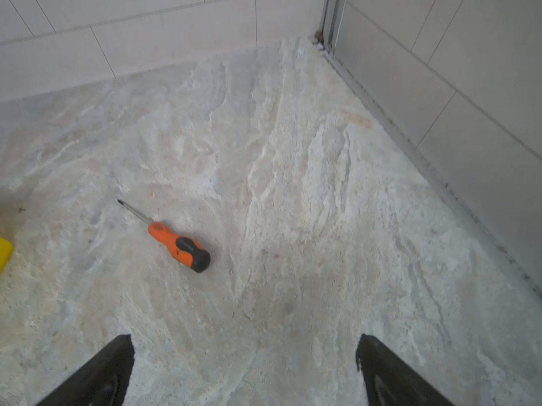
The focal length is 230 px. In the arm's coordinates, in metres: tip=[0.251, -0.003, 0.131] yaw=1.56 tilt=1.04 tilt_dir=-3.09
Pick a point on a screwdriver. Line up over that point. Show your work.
Screwdriver: at (186, 251)
Spot straight below the gripper: (256, 359)
Gap right in the picture ≈ -0.064 m
Gap up in the picture ≈ 0.085 m
Picture right, in the arm's axes = (cos(yaw), sin(yaw)) = (cos(1.56), sin(1.56)) = (0.011, 1.000)
Picture up, in the arm's axes = (-sin(yaw), cos(yaw)) = (-1.000, 0.011)
Move = gap right × picture right + gap up × picture up = -0.064 × (0.011, 1.000) + 0.085 × (-1.000, 0.011) = (-0.086, -0.063) m
Target = tip + move = (0.251, -0.003) + (-0.086, -0.063) = (0.165, -0.066) m
Length of the move = √((-0.086)² + (-0.063)²) = 0.107 m
Lined up to begin with (within 0.02 m)? 0.107 ≥ 0.02, so no
